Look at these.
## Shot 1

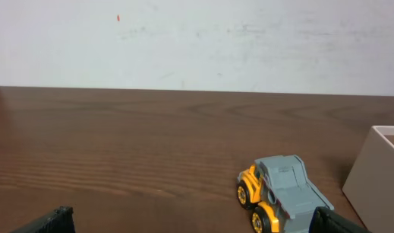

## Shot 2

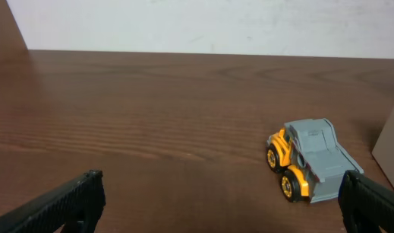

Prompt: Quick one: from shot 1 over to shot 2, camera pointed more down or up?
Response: down

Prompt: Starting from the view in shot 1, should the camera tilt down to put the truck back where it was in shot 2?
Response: yes

